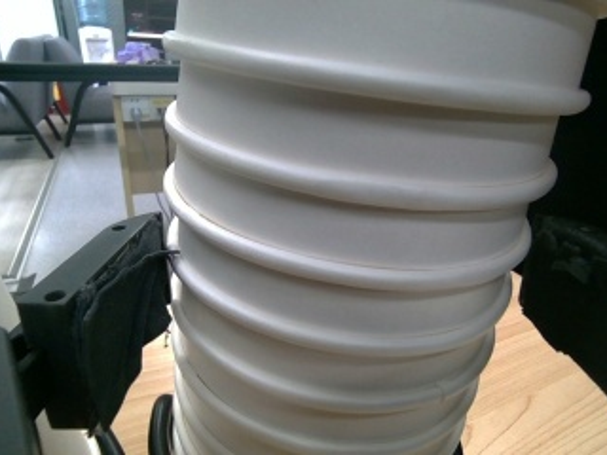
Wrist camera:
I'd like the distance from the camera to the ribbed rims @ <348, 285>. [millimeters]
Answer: Maybe 59 mm.
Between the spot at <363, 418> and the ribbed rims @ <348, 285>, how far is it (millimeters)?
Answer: They're about 29 mm apart.
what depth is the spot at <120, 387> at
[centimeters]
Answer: Approximately 7.6 cm.
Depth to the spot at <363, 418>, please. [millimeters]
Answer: About 72 mm from the camera.
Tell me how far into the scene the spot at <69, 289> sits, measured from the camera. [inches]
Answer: Depth: 2.6 in.
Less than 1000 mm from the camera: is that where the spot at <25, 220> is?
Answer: no
